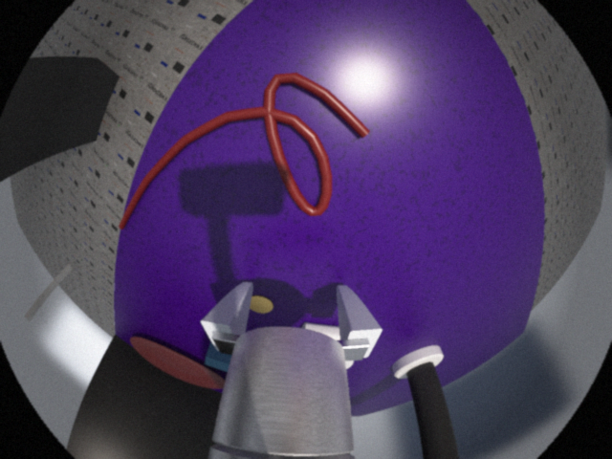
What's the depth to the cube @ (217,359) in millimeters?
190 mm

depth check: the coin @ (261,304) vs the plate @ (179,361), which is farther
the plate

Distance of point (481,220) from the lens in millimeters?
133 mm

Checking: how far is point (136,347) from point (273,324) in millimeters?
357 mm

